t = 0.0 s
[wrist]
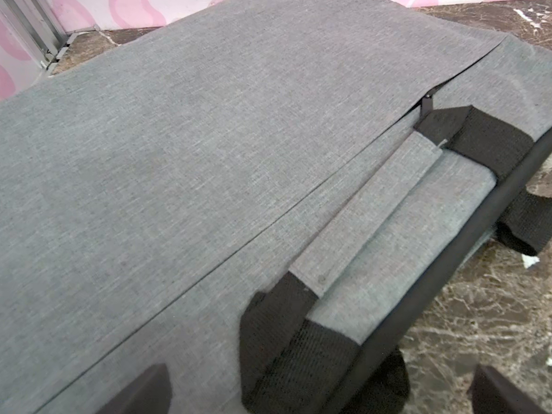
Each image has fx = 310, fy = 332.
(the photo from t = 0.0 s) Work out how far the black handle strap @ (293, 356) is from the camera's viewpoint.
121 millimetres
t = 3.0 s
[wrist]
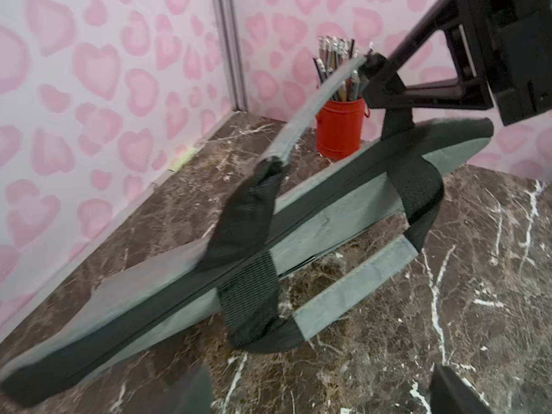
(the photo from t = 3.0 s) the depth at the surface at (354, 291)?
219 millimetres
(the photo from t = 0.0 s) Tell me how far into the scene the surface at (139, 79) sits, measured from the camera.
236 millimetres
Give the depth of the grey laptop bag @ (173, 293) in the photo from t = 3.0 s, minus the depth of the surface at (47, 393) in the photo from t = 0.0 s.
59 millimetres
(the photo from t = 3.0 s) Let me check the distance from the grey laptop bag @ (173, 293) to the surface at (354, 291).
119 millimetres
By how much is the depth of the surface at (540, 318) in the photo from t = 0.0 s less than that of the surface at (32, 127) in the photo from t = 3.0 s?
290 millimetres
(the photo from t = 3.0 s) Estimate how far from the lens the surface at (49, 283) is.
476 millimetres
